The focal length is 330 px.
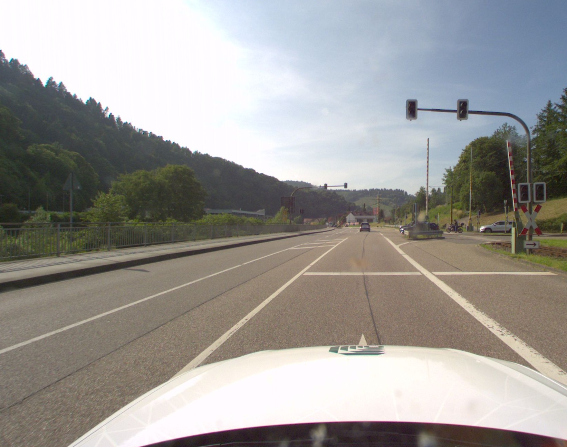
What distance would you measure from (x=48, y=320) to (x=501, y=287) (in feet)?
27.3

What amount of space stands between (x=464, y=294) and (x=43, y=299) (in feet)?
27.8

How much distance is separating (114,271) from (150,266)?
1.25 m

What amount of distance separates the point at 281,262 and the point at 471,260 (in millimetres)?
7132

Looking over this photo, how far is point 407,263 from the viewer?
11253mm

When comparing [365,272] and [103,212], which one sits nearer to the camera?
[365,272]

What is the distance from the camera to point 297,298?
6681 millimetres

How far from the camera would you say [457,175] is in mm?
69726

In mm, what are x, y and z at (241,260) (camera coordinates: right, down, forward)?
(-1504, 1444, 13867)

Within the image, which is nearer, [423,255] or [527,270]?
[527,270]

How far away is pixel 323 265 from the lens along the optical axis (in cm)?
1158

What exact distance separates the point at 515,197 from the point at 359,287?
32.2 ft

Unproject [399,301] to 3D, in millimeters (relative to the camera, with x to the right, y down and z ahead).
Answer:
(2182, 1432, 5947)

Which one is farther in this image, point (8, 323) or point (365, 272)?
point (365, 272)

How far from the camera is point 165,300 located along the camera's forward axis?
7260 millimetres

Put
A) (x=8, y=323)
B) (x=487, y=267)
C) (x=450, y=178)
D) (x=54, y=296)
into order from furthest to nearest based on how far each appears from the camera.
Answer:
(x=450, y=178)
(x=487, y=267)
(x=54, y=296)
(x=8, y=323)

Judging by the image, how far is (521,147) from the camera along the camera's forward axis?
191ft

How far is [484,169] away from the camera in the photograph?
61044mm

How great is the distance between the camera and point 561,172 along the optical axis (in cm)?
4925

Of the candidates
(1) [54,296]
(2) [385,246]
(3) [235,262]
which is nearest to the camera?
(1) [54,296]

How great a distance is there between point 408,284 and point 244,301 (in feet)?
12.3

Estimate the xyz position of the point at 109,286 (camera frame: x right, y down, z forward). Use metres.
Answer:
(-3.95, 1.48, 8.98)

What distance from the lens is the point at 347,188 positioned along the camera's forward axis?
4809cm
